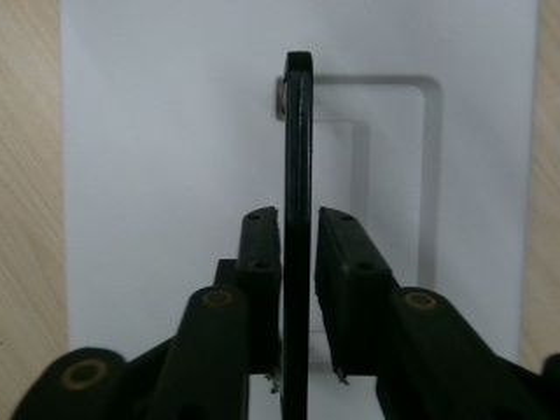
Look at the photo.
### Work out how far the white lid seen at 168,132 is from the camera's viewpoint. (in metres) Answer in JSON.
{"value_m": 0.14}

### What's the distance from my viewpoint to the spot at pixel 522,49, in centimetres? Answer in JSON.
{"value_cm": 14}

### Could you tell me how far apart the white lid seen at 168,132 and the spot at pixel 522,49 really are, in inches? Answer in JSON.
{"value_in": 5}

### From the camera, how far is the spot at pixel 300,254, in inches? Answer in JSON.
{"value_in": 4}

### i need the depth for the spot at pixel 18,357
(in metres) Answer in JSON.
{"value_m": 0.17}

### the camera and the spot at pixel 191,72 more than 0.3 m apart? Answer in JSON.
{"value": false}

